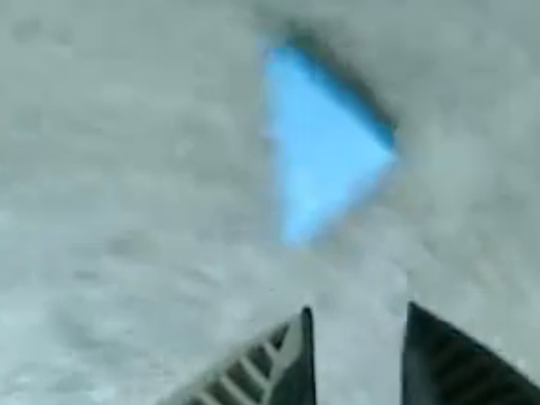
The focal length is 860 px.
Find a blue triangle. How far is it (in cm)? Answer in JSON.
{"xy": [333, 143], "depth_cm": 16.4}
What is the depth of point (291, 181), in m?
0.170
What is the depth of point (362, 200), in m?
0.181
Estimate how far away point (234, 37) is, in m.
0.159
